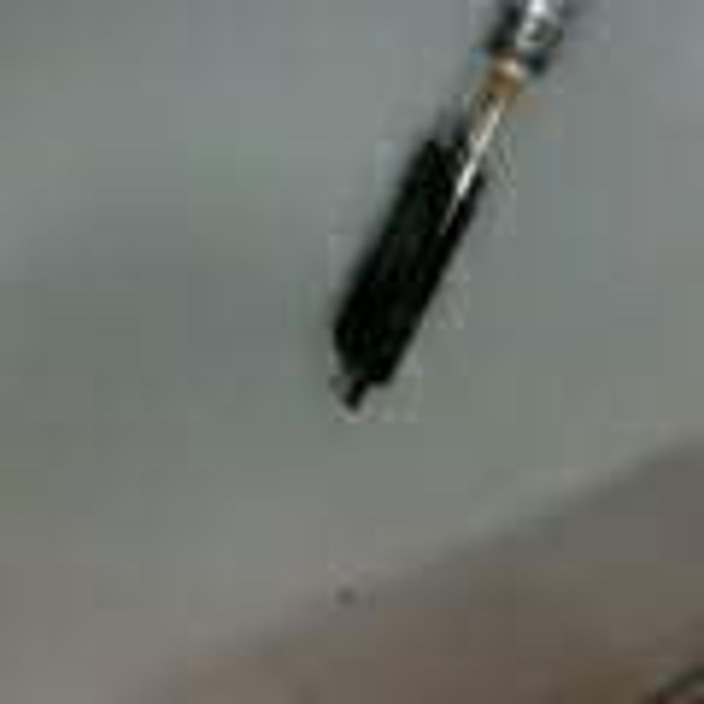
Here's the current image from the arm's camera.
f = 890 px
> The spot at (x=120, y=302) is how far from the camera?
19.1 centimeters.
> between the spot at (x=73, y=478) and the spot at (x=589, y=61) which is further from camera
The spot at (x=73, y=478).
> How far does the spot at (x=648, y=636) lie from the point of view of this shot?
22.4 centimeters.
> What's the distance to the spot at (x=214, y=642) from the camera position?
22.9 centimeters.
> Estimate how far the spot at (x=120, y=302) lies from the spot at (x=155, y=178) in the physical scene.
2.8 centimeters.
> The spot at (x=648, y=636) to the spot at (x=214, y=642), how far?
11.0 centimeters.
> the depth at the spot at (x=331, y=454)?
20.5 centimeters.
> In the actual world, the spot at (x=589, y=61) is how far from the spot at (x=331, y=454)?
9.9 centimeters.
